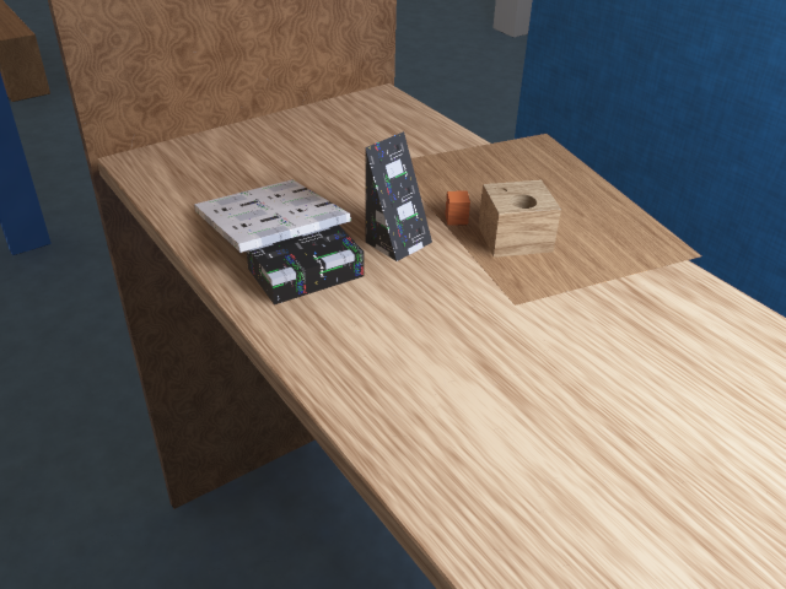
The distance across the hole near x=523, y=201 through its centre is 35 mm.
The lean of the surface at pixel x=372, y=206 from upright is 0 deg.
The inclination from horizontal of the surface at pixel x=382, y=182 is 67 deg.
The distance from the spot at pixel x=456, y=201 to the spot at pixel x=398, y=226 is 99 mm.
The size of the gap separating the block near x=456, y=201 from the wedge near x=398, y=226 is 44 mm.
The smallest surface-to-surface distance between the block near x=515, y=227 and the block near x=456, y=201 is 14 mm.
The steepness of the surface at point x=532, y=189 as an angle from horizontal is 1 deg.
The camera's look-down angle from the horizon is 38 deg.
